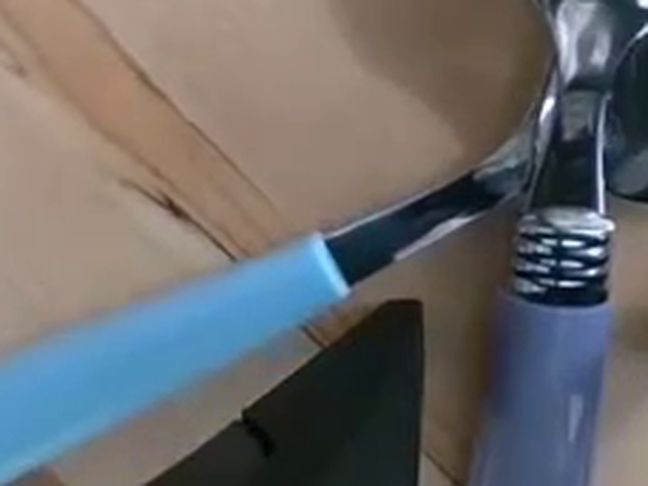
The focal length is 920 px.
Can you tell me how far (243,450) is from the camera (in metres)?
0.07

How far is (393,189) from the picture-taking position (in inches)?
4.18

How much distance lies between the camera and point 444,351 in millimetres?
112

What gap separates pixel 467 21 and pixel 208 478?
0.06 m

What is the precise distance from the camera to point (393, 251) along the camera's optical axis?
0.10m

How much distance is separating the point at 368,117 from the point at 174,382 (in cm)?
3.9

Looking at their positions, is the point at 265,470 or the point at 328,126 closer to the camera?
the point at 265,470

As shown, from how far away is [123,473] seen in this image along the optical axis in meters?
0.12

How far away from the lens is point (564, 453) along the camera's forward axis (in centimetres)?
10.6

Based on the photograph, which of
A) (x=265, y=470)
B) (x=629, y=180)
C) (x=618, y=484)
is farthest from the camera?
(x=618, y=484)

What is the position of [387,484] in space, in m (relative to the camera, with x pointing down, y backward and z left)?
(0.022, -0.085, -0.006)

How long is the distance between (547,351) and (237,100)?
0.145ft

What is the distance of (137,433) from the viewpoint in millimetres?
119

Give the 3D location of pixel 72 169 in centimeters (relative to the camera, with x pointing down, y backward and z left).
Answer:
(-0.9, -10.9, 2.8)

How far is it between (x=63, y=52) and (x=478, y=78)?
0.04 metres

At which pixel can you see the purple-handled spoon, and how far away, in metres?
(524, 450), 0.106 metres

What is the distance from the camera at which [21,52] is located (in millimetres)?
104

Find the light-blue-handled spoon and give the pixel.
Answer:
[24, 393]

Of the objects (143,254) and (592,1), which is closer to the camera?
(592,1)
